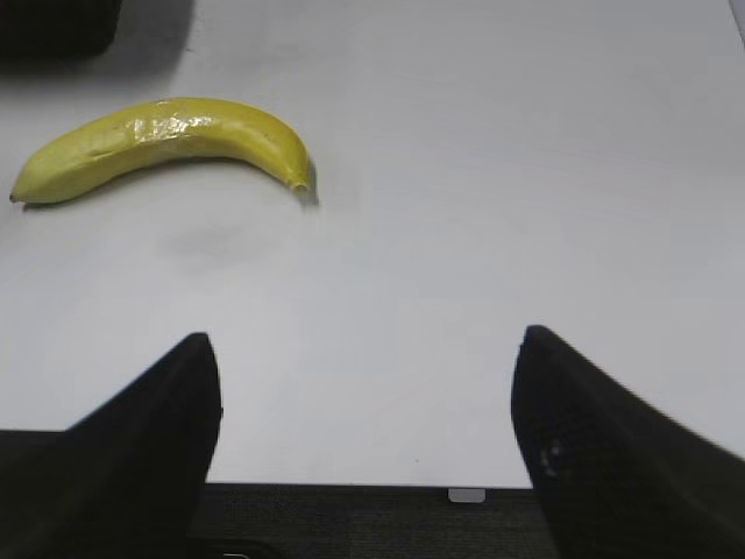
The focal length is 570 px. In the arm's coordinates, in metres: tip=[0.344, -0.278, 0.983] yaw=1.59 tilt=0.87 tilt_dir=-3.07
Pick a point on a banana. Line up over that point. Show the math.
Banana: at (163, 142)
Spot straight below the gripper: (388, 466)
Error right in the picture ≈ -0.133 m
Error up in the picture ≈ 0.190 m
Picture right, in the arm's axes = (cos(yaw), sin(yaw)) = (cos(1.59), sin(1.59)) = (-0.019, 1.000)
Picture up, in the arm's axes = (-sin(yaw), cos(yaw)) = (-1.000, -0.019)
Move = error right · picture right + error up · picture up = -0.133 · (-0.019, 1.000) + 0.190 · (-1.000, -0.019) = (-0.187, -0.137) m
Goal = tip + move = (0.344, -0.278) + (-0.187, -0.137) = (0.157, -0.415) m
Distance to move = √((-0.187)² + (-0.137)²) = 0.232 m
Already lined up (within 0.02 m)? 0.232 ≥ 0.02, so no
